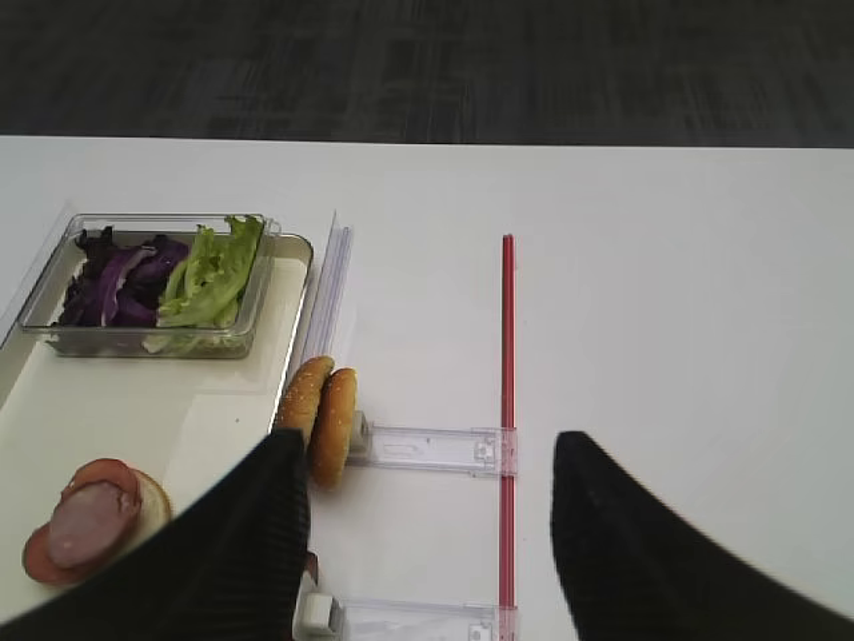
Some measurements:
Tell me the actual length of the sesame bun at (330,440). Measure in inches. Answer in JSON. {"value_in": 3}
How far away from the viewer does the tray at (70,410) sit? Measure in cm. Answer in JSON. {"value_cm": 55}
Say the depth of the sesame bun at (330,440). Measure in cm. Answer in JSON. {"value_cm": 45}
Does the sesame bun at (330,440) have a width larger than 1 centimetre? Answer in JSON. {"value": true}
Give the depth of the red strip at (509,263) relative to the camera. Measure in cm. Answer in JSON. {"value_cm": 63}
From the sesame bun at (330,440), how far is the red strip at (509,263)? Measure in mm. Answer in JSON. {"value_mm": 266}
